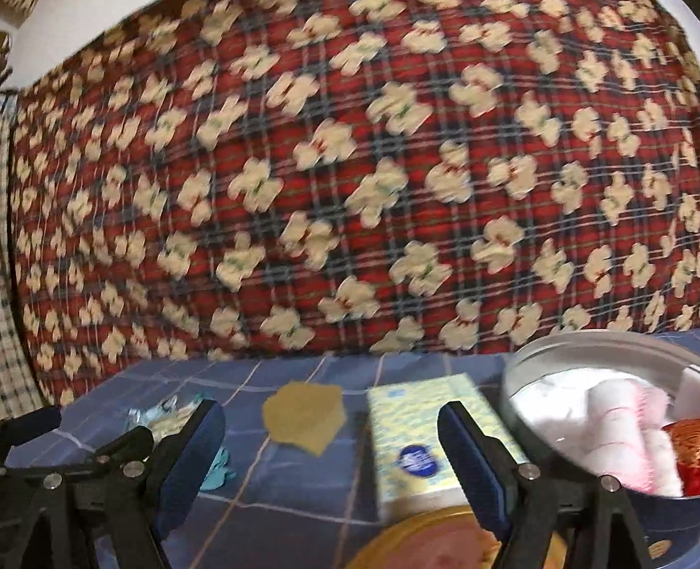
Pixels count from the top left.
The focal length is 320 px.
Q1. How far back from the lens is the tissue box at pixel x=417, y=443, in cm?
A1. 17.8 cm

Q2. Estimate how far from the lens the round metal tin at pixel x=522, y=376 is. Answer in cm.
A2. 27.6 cm

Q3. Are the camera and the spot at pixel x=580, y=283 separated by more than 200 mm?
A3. yes

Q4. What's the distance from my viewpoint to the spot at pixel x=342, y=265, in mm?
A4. 407 mm

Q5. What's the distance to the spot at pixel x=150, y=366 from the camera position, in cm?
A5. 46.4 cm

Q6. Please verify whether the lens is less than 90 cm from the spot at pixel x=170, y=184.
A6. yes

